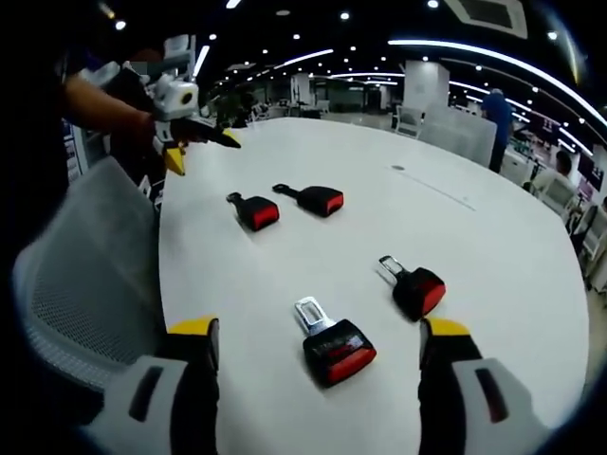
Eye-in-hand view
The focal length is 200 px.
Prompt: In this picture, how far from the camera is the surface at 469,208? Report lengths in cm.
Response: 35.3 cm

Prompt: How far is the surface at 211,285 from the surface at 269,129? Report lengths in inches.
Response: 45.0 in

